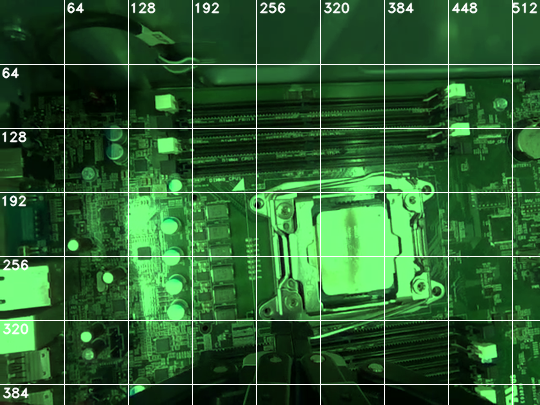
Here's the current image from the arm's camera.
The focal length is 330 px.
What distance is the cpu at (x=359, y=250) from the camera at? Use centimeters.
17.4 centimeters.
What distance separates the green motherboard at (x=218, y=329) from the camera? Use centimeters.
17.2 centimeters.
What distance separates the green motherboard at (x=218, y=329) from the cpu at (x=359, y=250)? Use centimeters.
8.3 centimeters.
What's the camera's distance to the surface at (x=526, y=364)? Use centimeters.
19.3 centimeters.
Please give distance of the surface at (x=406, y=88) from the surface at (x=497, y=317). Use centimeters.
14.2 centimeters.
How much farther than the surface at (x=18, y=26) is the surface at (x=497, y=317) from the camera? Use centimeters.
7.7 centimeters.
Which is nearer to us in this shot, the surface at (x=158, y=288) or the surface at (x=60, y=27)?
The surface at (x=60, y=27).
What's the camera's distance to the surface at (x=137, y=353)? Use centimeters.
16.7 centimeters.
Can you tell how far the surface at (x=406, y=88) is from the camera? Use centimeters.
18.8 centimeters.
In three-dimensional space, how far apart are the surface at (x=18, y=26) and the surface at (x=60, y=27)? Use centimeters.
1.6 centimeters.
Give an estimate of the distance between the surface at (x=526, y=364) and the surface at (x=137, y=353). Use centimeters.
21.8 centimeters.
